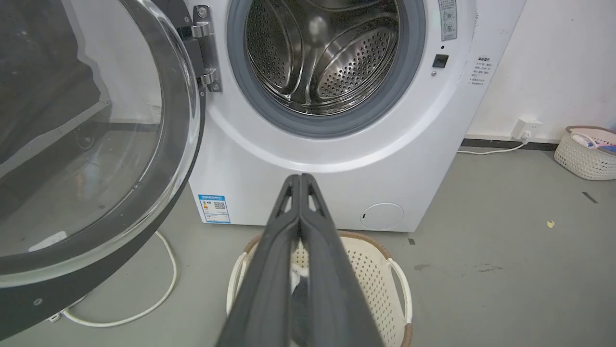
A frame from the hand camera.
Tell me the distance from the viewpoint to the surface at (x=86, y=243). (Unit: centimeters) 22.9
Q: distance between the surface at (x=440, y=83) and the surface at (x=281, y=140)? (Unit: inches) 12.9
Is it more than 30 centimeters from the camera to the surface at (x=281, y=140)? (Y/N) Y
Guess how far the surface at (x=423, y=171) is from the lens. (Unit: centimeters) 52.9
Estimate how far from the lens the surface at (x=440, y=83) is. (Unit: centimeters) 42.6
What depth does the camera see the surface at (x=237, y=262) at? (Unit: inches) 17.2
